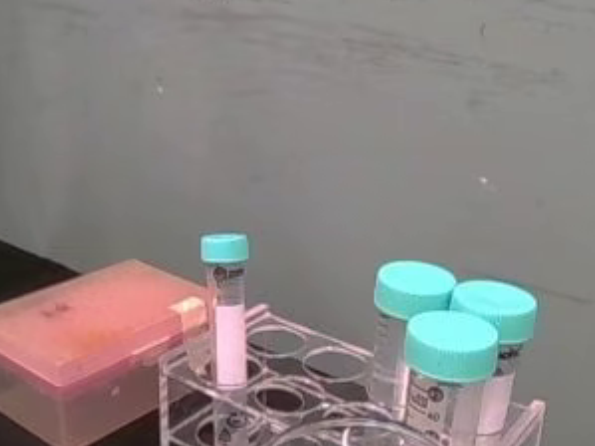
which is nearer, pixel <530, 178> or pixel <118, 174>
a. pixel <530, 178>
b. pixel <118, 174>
a
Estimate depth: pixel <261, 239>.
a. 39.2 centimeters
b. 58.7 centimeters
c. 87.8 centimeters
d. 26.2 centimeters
c
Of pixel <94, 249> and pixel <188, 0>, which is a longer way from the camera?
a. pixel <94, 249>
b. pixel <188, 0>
a
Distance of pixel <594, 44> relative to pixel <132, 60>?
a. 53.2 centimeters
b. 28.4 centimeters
a
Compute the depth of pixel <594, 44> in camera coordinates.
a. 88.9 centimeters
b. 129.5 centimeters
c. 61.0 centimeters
c
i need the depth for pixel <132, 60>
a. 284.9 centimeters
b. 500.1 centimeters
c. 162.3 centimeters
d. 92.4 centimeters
d
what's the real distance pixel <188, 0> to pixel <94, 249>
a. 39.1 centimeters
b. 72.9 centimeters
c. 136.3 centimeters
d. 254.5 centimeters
a
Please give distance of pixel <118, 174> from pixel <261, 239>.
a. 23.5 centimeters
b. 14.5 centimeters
a
